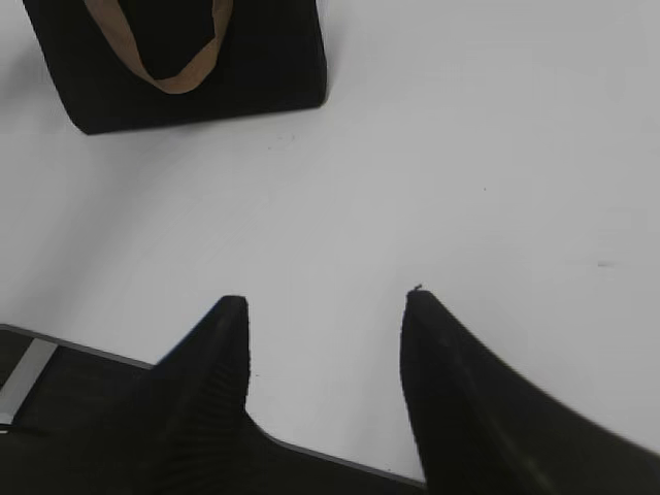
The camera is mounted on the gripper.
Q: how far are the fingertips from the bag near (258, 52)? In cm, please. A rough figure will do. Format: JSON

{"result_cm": 33}

